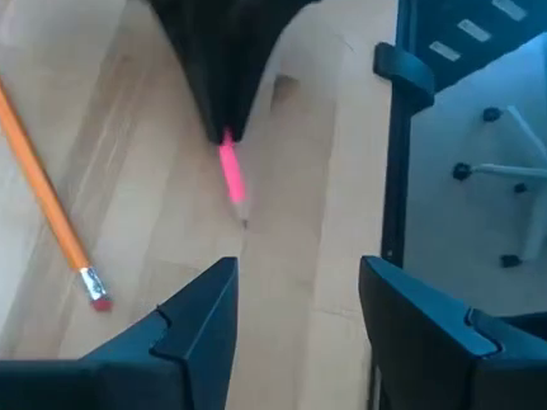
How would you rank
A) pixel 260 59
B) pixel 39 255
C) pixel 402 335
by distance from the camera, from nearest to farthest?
pixel 402 335 → pixel 39 255 → pixel 260 59

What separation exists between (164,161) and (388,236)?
0.15 metres

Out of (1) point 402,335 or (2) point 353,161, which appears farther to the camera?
(2) point 353,161

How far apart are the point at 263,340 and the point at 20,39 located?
0.19m

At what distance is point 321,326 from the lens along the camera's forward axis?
0.738ft

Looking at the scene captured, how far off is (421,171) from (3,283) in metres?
1.56

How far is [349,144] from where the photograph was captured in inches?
10.61

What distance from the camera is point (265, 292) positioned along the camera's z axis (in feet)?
0.70

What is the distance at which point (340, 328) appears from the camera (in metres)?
0.23

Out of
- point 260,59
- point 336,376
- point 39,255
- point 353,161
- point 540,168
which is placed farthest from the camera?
point 540,168

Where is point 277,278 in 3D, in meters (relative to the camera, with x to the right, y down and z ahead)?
(0.002, 0.039, 0.220)

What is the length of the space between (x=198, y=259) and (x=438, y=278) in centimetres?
142.5

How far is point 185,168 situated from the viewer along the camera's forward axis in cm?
21.2

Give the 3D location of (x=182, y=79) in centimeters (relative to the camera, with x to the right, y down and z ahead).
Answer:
(-5.0, -6.9, 22.4)

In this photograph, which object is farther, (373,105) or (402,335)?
(373,105)

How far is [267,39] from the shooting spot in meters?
0.19

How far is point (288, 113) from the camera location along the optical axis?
0.830ft

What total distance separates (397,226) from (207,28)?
171 mm

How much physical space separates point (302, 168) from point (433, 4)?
0.36 meters

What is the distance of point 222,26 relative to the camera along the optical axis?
179 millimetres

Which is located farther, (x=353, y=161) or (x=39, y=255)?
(x=353, y=161)

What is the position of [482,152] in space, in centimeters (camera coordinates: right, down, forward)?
(87.7, -21.8, 173.7)

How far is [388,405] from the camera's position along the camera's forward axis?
8.35 inches
